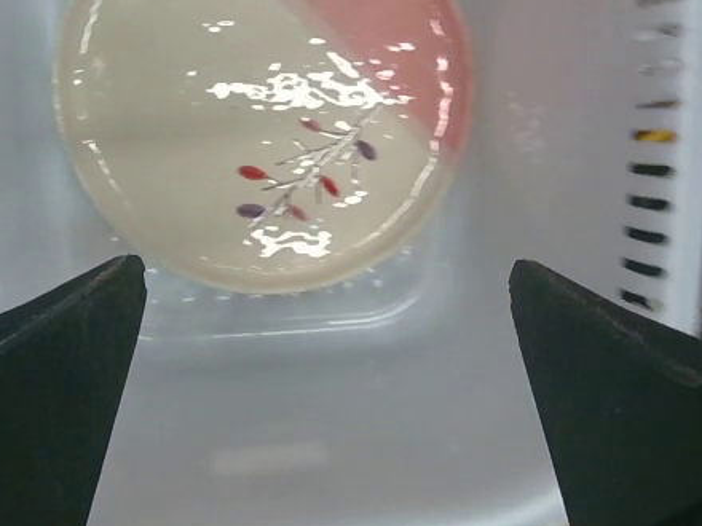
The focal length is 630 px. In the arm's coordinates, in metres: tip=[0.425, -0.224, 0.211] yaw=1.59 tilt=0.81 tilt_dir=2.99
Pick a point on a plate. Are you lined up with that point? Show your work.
Plate: pixel (265, 70)
Going straight down, the gripper lands at: (267, 203)
Error right in the picture ≈ -0.002 m
Error up in the picture ≈ 0.068 m
Picture right, in the arm's axes = (cos(yaw), sin(yaw)) = (cos(1.59), sin(1.59)) = (-0.019, 1.000)
Picture up, in the arm's axes = (-sin(yaw), cos(yaw)) = (-1.000, -0.019)
Move = error right · picture right + error up · picture up = -0.002 · (-0.019, 1.000) + 0.068 · (-1.000, -0.019) = (-0.068, -0.003) m
New position = tip + move = (0.425, -0.224) + (-0.068, -0.003) = (0.357, -0.227) m
Length of the move = √((-0.068)² + (-0.003)²) = 0.068 m
Lined up (within 0.02 m)? 0.068 ≥ 0.02, so no
